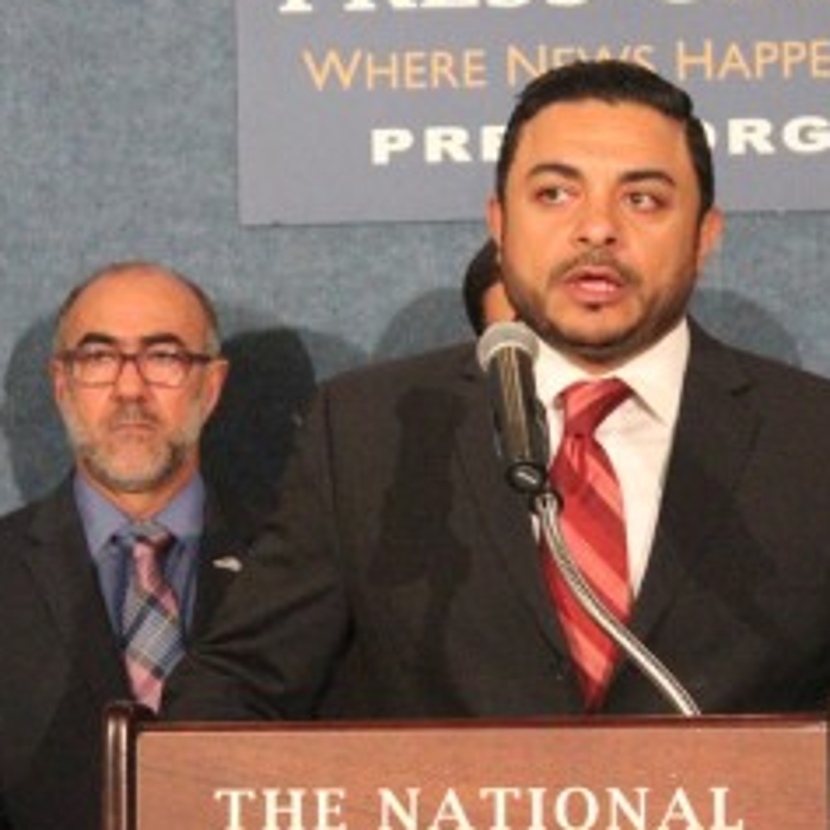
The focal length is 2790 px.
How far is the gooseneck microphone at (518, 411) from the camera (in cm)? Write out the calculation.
Edge pixels: (506, 321), (528, 501)
True size parallel to the image plane ≈ 14.3 cm
Apparent size = √((528 − 506)² + (501 − 321)²) = 181 px
Depth = focal length × true size / apparent size = 2790 × 14.3 / 181 = 220.4 cm
